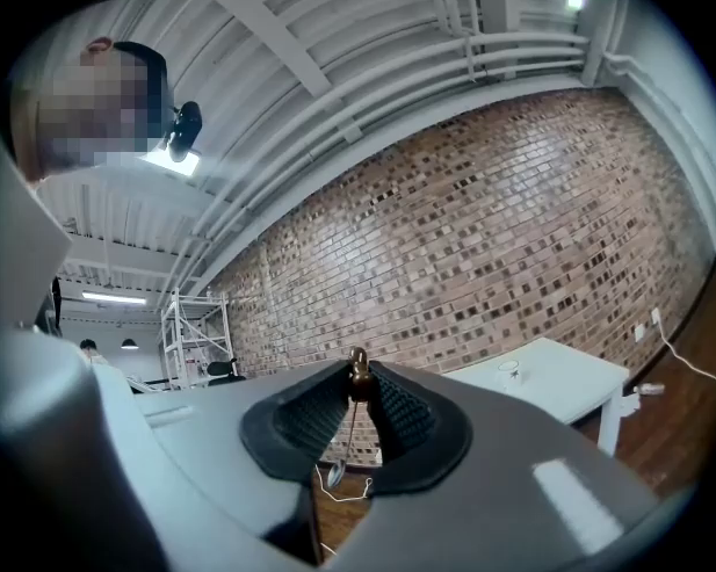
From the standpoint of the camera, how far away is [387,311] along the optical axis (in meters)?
1.060

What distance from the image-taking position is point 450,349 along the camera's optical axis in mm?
883

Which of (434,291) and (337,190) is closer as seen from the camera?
(434,291)

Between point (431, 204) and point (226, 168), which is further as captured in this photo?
point (226, 168)

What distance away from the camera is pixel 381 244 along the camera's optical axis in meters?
1.110

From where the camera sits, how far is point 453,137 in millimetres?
925

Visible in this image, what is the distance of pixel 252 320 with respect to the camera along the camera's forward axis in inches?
64.29

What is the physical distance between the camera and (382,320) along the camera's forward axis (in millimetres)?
1067

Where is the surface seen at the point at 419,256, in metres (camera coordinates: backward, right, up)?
(-0.999, 0.366, 0.171)

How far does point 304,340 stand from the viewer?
4.315 feet

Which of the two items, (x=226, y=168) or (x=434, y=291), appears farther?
(x=226, y=168)

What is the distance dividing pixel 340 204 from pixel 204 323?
275.8cm

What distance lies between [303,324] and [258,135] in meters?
1.774

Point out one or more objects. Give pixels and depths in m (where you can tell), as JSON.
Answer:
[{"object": "table", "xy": [564, 376]}, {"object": "cup", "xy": [508, 367], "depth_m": 0.487}, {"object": "spoon", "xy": [337, 469]}]

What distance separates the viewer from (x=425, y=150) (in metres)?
1.014

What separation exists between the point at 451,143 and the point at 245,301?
235.1cm

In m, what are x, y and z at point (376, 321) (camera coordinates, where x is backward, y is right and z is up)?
(-1.083, 0.116, -0.226)

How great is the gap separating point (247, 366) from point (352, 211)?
1867 mm
